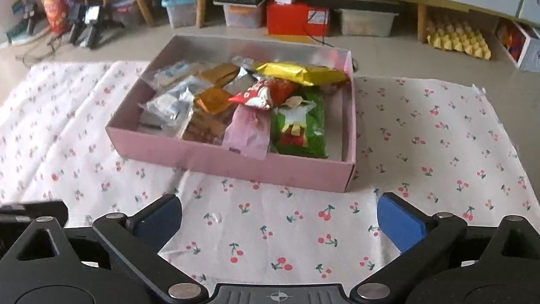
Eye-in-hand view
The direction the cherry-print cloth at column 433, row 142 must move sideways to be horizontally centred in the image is left.
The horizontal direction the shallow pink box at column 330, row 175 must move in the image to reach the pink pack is left.
